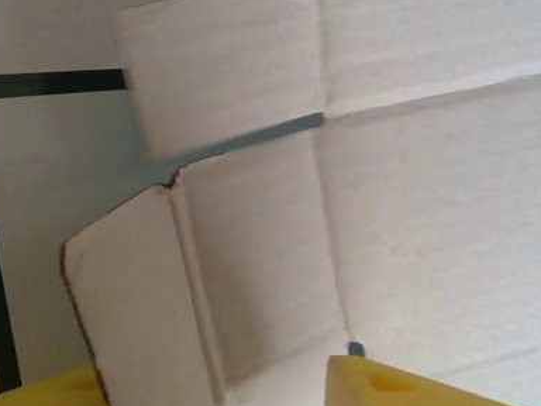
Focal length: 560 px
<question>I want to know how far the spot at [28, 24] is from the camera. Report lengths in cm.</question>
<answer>Around 9.3 cm.</answer>
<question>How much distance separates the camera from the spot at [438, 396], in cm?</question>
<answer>Around 7.8 cm.</answer>
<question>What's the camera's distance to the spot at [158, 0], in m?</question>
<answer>Around 0.107 m.</answer>
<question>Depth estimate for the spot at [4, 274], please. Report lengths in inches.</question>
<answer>Around 3.5 in.</answer>
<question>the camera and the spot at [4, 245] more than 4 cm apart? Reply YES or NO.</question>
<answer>YES.</answer>
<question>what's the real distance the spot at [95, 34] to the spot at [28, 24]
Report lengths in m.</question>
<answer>Around 0.012 m.</answer>
